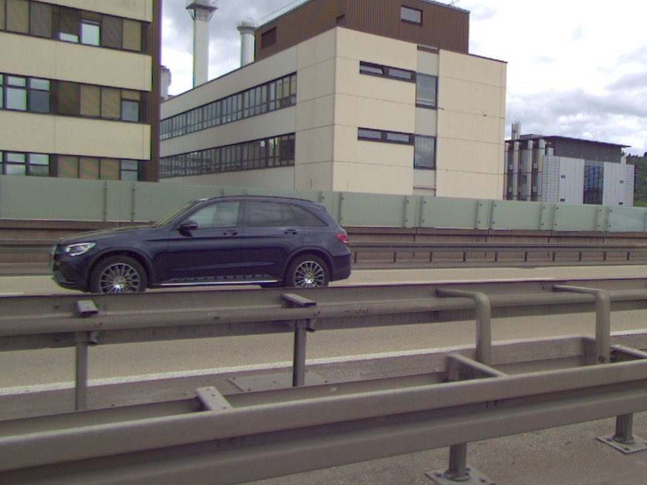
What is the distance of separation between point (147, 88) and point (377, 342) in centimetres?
4343

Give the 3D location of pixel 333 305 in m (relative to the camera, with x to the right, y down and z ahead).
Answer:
(0.08, 0.41, 4.39)

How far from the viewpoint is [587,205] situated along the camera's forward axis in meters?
24.5

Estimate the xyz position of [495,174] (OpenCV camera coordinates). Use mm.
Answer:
(12927, -4896, 47537)

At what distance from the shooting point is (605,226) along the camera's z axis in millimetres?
25049

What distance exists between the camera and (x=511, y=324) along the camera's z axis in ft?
24.9

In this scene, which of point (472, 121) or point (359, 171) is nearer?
point (359, 171)

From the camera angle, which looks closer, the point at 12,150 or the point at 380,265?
the point at 380,265

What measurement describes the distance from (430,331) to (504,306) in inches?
62.5

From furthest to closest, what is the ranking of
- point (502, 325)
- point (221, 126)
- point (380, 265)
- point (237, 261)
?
point (221, 126) > point (380, 265) > point (237, 261) > point (502, 325)

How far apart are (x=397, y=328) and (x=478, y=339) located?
1061 millimetres

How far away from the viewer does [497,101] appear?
47250mm

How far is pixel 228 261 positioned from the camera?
33.7 ft

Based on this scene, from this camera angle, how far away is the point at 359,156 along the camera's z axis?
41.8 metres

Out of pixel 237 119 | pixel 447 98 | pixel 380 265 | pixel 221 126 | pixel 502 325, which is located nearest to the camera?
pixel 502 325

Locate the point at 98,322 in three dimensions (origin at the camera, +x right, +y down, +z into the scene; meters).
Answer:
(-1.27, 0.44, 3.94)

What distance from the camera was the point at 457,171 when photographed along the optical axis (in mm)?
45774

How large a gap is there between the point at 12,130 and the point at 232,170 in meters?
18.7

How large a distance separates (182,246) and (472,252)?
14201 mm

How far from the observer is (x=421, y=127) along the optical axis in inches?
1742

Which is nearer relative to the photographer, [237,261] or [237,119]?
[237,261]

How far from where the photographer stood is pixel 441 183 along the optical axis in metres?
45.1

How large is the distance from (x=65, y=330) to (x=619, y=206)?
2519 centimetres
